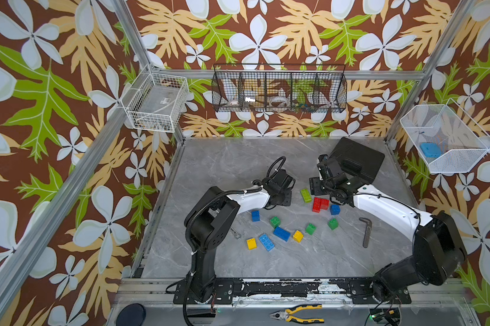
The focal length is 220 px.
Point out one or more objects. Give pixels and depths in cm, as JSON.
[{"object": "red long brick", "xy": [319, 204], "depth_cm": 94.9}, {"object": "dark blue long brick", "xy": [285, 235], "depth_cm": 87.7}, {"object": "yellow square brick", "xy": [251, 243], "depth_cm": 84.7}, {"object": "yellow handled pliers", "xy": [286, 314], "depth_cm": 70.6}, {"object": "small electronics board", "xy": [389, 315], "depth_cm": 73.3}, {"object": "black wire basket", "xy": [295, 88], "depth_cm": 97.8}]
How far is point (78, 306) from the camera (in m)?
0.598
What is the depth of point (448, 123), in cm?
83.2
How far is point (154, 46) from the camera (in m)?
0.873
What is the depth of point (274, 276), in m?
0.799
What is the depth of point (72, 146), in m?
0.585
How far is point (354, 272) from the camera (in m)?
0.802
